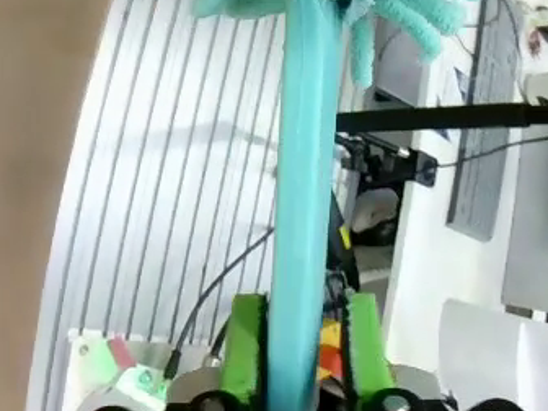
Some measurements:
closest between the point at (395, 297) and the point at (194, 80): point at (194, 80)
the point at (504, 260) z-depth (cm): 103.6
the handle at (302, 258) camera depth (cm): 11.7
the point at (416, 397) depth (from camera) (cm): 10.3
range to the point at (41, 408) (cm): 59.1
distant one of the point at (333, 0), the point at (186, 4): point at (186, 4)
